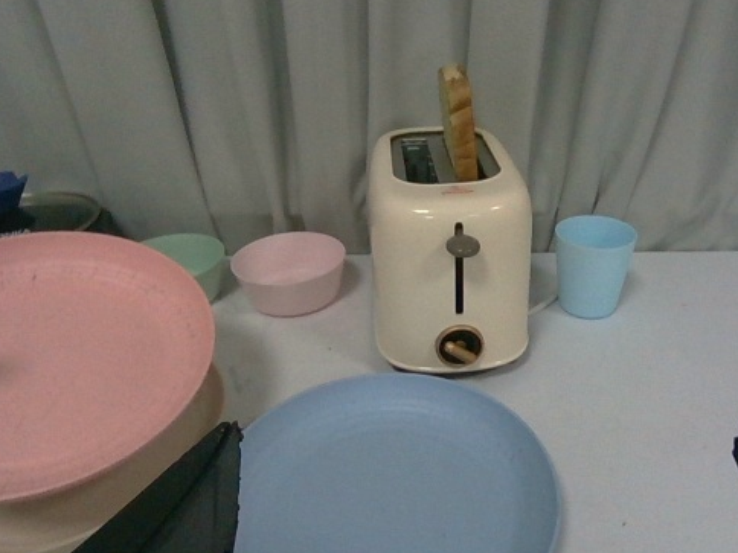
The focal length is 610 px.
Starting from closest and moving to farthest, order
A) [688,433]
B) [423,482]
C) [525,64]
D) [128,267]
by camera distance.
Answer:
[423,482] < [688,433] < [128,267] < [525,64]

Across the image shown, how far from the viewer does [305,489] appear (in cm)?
41.3

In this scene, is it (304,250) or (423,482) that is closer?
(423,482)

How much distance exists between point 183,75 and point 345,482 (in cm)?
43.1

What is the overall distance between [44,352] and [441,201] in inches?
11.99

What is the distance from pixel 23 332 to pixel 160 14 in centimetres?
32.8

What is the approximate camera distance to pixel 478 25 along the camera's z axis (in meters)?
0.554

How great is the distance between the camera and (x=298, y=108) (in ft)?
2.005

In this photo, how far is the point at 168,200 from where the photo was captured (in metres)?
0.690

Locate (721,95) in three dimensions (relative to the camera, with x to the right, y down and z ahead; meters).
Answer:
(0.351, -0.181, 0.578)

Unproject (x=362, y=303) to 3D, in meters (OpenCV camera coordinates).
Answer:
(-0.006, 0.029, 0.633)

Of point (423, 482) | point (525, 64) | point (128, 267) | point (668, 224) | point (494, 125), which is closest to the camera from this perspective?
point (423, 482)

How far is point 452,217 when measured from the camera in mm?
446

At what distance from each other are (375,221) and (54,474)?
10.85 inches

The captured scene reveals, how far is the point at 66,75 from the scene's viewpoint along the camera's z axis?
611 mm

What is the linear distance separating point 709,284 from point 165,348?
1.774ft

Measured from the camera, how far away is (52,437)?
40.0cm

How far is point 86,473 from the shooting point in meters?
0.354

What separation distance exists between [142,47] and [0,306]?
0.278m

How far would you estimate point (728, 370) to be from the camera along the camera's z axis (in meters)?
0.502

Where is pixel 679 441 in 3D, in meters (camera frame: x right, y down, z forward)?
(0.234, 0.124, 0.437)

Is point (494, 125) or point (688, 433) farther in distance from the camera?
point (494, 125)

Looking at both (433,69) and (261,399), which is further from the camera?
(433,69)
